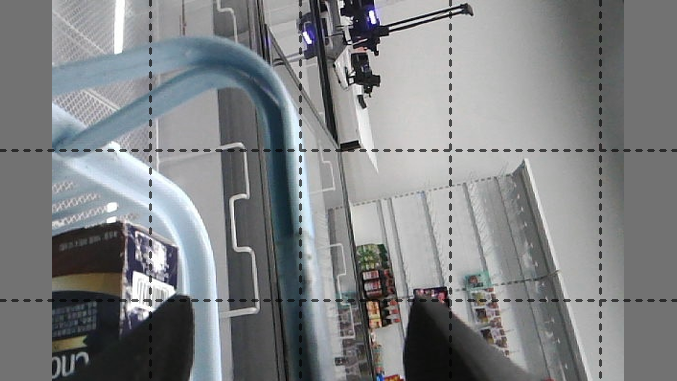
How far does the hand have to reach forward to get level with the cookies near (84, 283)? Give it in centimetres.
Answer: Approximately 8.6 centimetres
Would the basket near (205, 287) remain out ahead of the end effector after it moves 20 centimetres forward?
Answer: No
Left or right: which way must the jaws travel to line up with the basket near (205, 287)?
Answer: Left
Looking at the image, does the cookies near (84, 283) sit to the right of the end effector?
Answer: No
